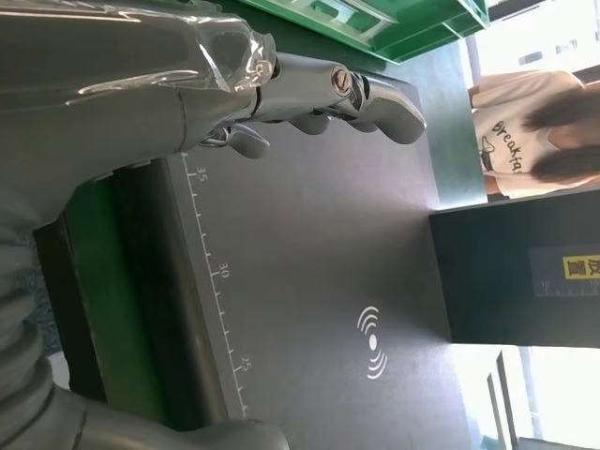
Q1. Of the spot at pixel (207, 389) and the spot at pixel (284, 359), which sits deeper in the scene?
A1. The spot at pixel (284, 359) is further away.

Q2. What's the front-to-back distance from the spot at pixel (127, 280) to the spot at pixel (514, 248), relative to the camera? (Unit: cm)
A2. 18.3cm behind.

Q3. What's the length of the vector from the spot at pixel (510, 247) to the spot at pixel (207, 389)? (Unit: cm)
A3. Straight line: 31.7cm.

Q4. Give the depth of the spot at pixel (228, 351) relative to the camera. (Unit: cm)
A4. The camera is 20.0cm from the spot at pixel (228, 351).

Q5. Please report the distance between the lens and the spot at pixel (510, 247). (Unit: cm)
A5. Maybe 38.4cm.

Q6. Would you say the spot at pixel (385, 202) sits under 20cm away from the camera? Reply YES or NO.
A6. NO

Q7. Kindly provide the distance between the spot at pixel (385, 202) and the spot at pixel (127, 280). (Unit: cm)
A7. About 23.3cm, straight-line.

